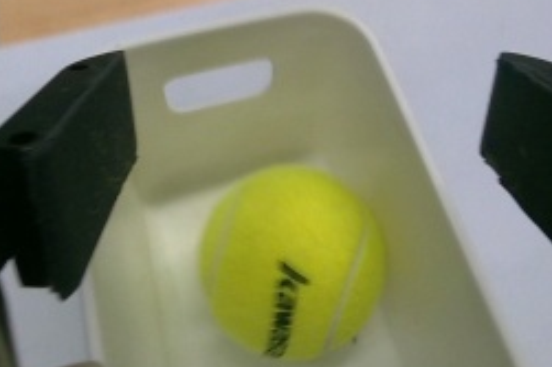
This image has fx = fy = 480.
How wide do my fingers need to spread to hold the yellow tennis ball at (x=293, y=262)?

Approx. 6.2 centimetres.

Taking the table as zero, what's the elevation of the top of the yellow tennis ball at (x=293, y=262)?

Approx. 6.5 centimetres.

